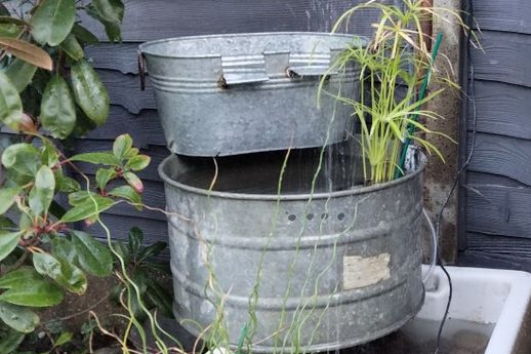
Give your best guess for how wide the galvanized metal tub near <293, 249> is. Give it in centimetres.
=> Roughly 48.1 centimetres.
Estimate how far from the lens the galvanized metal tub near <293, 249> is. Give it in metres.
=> Roughly 1.712 metres.
